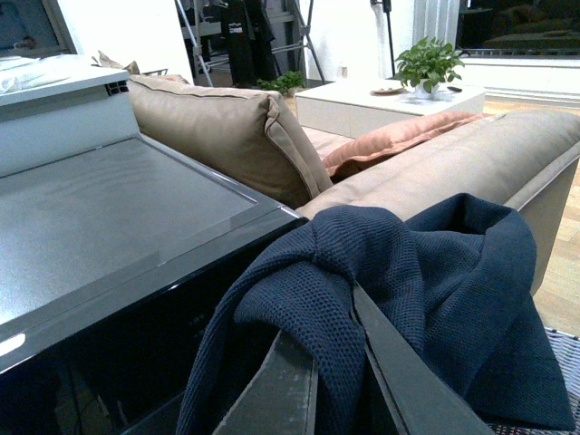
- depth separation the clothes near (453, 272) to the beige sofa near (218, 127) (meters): 0.584
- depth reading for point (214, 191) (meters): 0.410
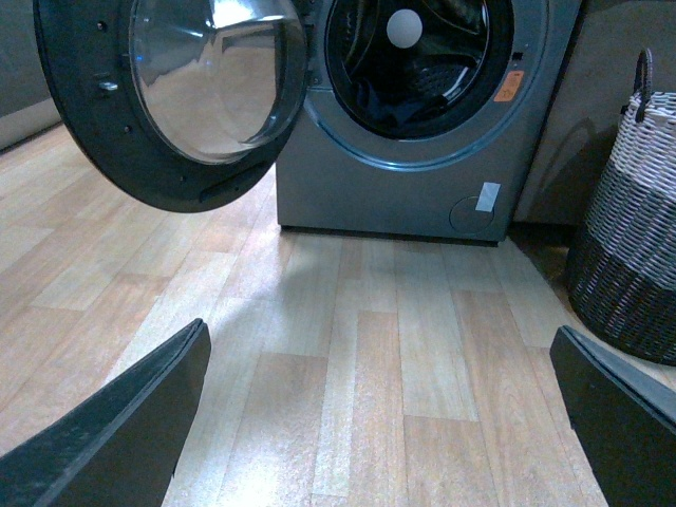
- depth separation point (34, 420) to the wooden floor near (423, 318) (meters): 0.262
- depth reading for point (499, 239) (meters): 1.116
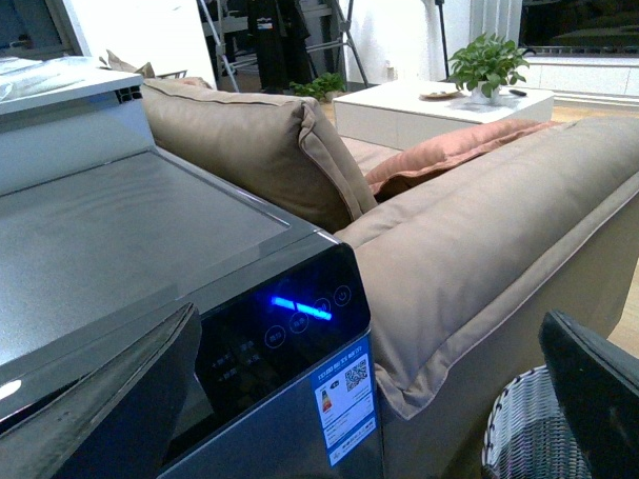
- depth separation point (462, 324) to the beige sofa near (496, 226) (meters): 0.083
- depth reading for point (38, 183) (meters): 0.617
